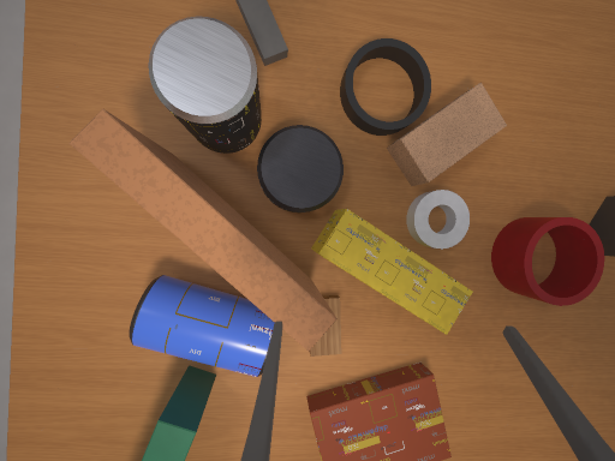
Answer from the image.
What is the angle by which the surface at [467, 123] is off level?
0°
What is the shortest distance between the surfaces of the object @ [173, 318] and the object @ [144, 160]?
1.3 cm
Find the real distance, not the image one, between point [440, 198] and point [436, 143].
6.0 cm
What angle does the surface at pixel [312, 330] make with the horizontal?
0°
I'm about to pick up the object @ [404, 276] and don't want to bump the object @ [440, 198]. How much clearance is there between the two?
2.1 cm
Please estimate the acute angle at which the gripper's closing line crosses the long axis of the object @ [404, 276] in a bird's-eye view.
32°
